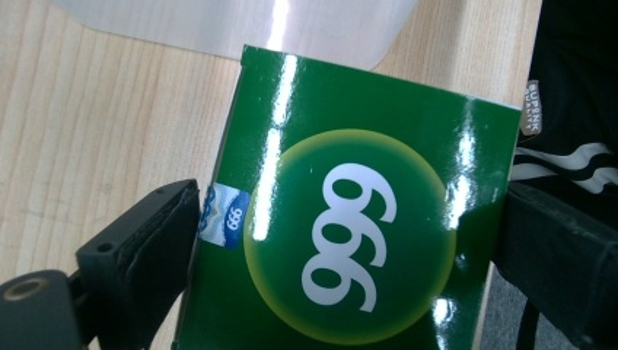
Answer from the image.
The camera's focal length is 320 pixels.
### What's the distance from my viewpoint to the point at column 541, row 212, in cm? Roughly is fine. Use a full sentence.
The picture puts the point at column 541, row 212 at a depth of 7 cm.

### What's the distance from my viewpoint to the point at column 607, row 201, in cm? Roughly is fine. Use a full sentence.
The picture puts the point at column 607, row 201 at a depth of 27 cm.

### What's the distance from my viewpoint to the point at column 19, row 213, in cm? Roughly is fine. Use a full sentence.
The picture puts the point at column 19, row 213 at a depth of 16 cm.

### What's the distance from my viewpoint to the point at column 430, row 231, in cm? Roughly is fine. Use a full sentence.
The picture puts the point at column 430, row 231 at a depth of 8 cm.

